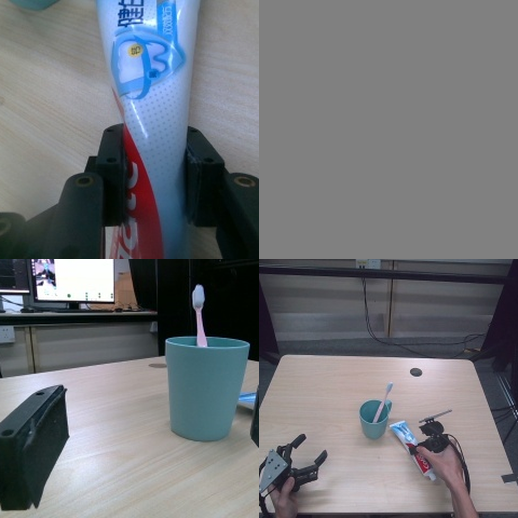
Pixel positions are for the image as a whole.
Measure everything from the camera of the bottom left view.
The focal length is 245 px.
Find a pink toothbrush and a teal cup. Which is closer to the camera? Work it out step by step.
Pink toothbrush: at (197, 308), depth ≈ 30.5 cm
Teal cup: at (206, 387), depth ≈ 23.5 cm
Comparison: 23.5 < 30.5
Closer: teal cup
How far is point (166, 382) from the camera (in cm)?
45.6
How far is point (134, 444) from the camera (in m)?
0.252
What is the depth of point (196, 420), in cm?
25.1
